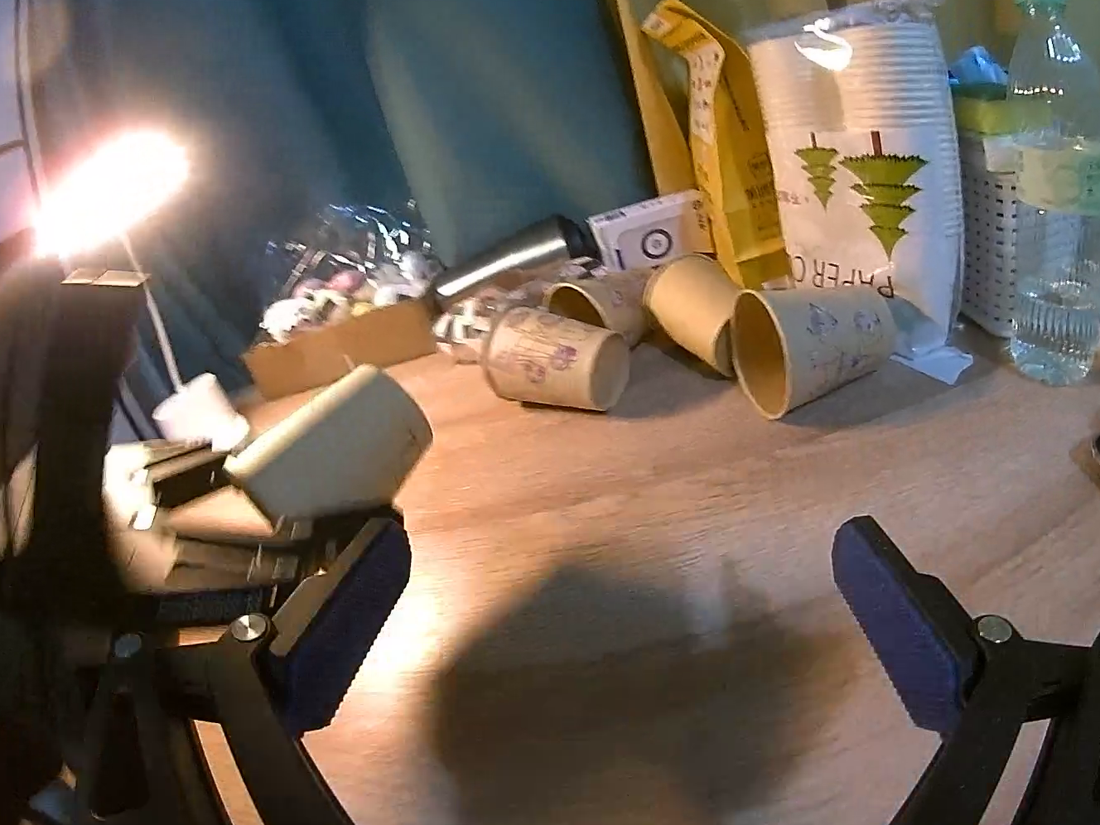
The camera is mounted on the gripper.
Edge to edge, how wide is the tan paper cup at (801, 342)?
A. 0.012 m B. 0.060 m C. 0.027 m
B
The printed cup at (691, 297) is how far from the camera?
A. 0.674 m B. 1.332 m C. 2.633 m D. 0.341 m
D
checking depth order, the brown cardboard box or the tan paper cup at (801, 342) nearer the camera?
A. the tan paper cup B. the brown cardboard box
A
